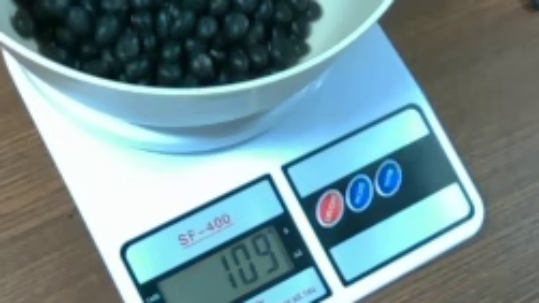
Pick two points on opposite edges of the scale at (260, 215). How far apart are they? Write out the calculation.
True size ≈ 15.1 cm
Edges: (88, 228), (406, 69)
Size in pixels = √((406 - 88)² + (228 - 69)²) = 356 px
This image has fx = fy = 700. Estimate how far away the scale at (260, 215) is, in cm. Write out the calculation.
Distance = focal length × true size / size in pixels = 700 × 15.1 / 356 = 29.7 cm
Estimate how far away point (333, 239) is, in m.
0.284
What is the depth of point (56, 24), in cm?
25.6
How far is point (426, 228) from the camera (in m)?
0.292
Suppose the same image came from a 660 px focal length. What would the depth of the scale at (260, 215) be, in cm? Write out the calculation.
Distance = focal length × true size / size in pixels = 660 × 15.1 / 356 = 28.0 cm
